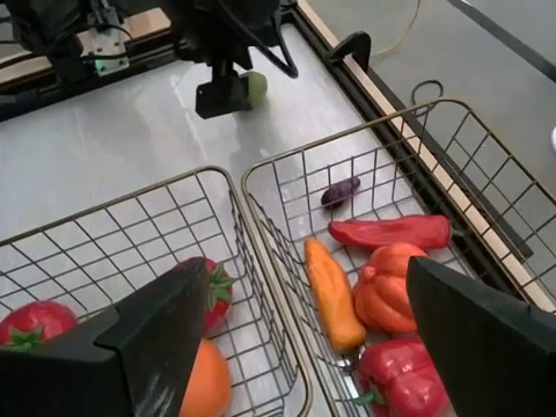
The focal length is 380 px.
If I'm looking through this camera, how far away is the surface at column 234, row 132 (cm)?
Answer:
53.9 centimetres
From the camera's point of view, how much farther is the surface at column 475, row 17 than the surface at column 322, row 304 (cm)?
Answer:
161.0 centimetres
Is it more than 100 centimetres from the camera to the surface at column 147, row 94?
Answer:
no
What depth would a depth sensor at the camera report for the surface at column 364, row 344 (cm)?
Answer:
35.6 centimetres
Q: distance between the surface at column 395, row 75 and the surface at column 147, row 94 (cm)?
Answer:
150.3 centimetres
